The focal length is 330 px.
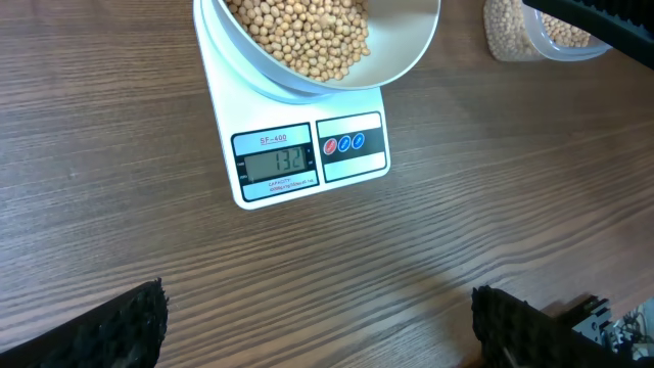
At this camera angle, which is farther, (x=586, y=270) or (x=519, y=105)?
(x=586, y=270)

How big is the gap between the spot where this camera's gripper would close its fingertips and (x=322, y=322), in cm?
23.4

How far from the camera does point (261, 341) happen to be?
28.6cm

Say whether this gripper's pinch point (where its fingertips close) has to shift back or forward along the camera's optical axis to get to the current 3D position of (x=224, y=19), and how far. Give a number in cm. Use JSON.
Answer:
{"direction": "forward", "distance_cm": 9.5}

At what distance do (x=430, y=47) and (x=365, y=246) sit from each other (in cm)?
22.9

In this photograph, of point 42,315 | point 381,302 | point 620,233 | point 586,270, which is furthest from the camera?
point 620,233

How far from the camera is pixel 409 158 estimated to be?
0.35 meters

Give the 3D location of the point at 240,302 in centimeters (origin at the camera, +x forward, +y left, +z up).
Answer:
(27.9, 7.4, -9.9)

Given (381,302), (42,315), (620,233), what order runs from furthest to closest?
1. (620,233)
2. (381,302)
3. (42,315)

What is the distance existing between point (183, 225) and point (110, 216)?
5.0 centimetres

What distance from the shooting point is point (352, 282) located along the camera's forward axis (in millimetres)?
322

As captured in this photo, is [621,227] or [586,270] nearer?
[586,270]

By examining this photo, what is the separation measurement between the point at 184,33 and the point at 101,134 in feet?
0.33

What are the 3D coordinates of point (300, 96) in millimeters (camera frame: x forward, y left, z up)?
(264, 22, 70)

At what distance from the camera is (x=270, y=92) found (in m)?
0.26

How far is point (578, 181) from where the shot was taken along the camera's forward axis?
1.551 ft

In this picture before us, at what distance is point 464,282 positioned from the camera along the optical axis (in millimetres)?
380

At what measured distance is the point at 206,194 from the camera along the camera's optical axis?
0.27 m

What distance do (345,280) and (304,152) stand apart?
130 mm

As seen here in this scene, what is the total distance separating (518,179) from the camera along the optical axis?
0.42m

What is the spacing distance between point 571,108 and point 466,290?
31.0cm

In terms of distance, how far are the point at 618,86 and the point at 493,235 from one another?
14.06 inches

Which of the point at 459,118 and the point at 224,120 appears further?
the point at 459,118

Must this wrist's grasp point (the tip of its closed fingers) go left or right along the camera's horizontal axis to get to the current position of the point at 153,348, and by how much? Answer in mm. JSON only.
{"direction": "left", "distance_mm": 46}

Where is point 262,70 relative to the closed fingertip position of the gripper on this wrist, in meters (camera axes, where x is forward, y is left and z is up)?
(0.126, 0.043, 0.110)

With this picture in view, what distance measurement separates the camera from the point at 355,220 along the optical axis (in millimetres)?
324

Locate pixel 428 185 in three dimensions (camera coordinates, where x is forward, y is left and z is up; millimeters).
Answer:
(361, -110, -1)
